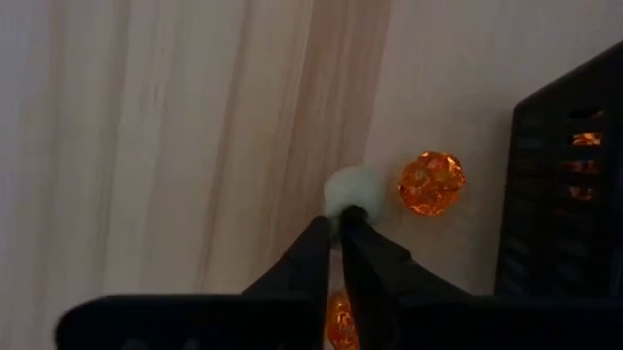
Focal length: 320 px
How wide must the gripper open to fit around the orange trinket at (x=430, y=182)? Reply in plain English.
In reality, the orange trinket at (x=430, y=182) is 0.8 in wide.
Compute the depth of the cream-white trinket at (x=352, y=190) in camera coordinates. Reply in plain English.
Looking through the camera, the cream-white trinket at (x=352, y=190) is about 4.3 in away.
